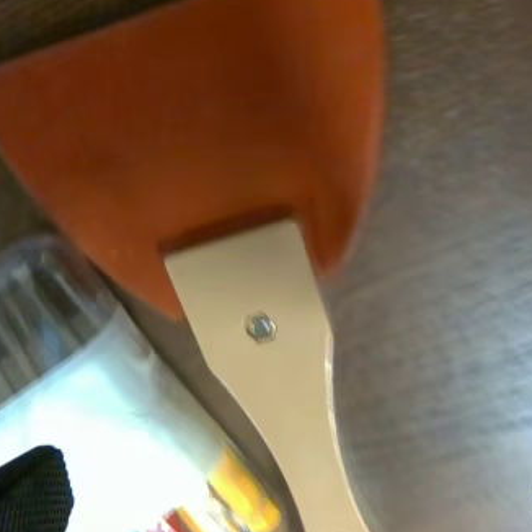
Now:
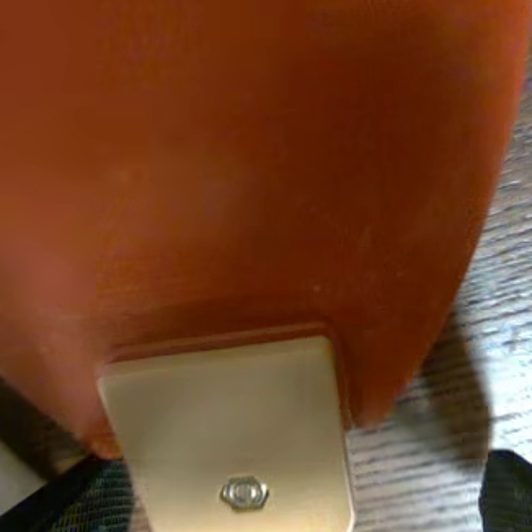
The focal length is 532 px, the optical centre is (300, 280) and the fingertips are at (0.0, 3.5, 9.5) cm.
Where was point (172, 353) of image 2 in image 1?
[204, 241]
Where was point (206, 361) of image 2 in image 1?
[220, 239]
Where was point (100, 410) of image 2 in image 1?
[171, 288]
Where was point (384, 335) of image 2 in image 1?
[328, 211]
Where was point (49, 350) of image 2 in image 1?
[134, 249]
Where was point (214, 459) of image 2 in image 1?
[238, 305]
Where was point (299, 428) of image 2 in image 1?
[287, 279]
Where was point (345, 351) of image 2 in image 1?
[305, 229]
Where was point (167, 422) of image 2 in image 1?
[202, 282]
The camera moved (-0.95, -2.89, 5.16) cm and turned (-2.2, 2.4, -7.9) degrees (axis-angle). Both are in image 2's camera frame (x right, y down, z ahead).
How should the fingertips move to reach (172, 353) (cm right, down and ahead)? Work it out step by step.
In image 1: (204, 241)
Lens distortion: small
With the camera's turn undone = (204, 241) rotated by (2.2, -2.4, 7.9) degrees = (188, 205)
Shift in y = 205 - 353 = -148 px
Pixels from centre = 205 - 280 = -75 px
Depth = (focal length · move down - pixels from centre · move ahead) / shift = (532 · (-2.89) - (-75) · 5.16) / (-148) = (-1537.48 - (-387)) / (-148) = -1150.48 / (-148) = 7.8 cm
Right of the camera = (x - centre x) · depth / focal length = (172 - 300) · 7.8 / 532 = -1.9 cm
Down from the camera = (y - centre y) · depth / focal length = (353 - 280) · 7.8 / 532 = 1.1 cm
Offset = (right, down, depth) - fingertips = (-1.9, 1.1, 7.8) - (0.0, 3.5, 9.5) = (-1.9, -2.4, -1.7) cm
If I closed now, would that point be between the fingertips? no
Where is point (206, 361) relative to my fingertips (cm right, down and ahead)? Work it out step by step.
In image 1: (220, 239)
Lens distortion: small
With the camera's turn undone = (220, 239) rotated by (2.2, -2.4, 7.9) degrees = (205, 206)
Shift in y = 206 - 361 = -155 px
Pixels from centre = 206 - 280 = -74 px
Depth = (focal length · move down - pixels from centre · move ahead) / shift = (532 · (-2.89) - (-74) · 5.16) / (-155) = (-1537.48 - (-381.84)) / (-155) = -1155.64 / (-155) = 7.5 cm
Right of the camera = (x - centre x) · depth / focal length = (206 - 300) · 7.5 / 532 = -1.3 cm
Down from the camera = (y - centre y) · depth / focal length = (361 - 280) · 7.5 / 532 = 1.1 cm
Offset = (right, down, depth) - fingertips = (-1.3, 1.1, 7.5) - (0.0, 3.5, 9.5) = (-1.3, -2.4, -2.0) cm
If I closed now, would that point be between the fingertips? no
